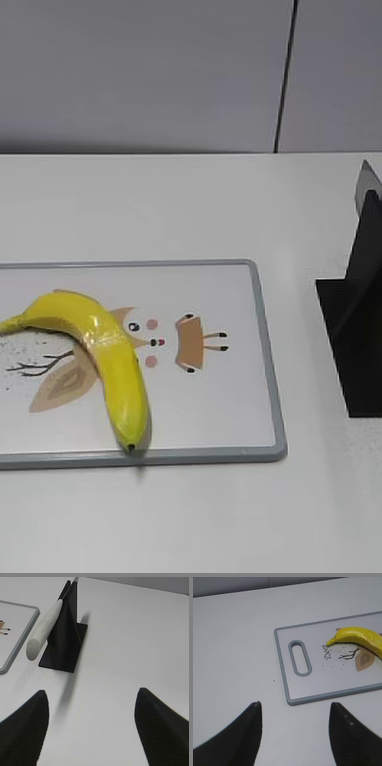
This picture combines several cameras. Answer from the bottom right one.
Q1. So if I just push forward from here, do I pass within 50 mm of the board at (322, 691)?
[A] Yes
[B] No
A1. B

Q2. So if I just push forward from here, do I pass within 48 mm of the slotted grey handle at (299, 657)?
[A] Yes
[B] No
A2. B

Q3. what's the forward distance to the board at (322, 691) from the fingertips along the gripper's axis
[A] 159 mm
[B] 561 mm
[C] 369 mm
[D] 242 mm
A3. D

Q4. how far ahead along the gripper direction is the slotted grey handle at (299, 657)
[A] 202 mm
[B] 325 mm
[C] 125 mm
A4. B

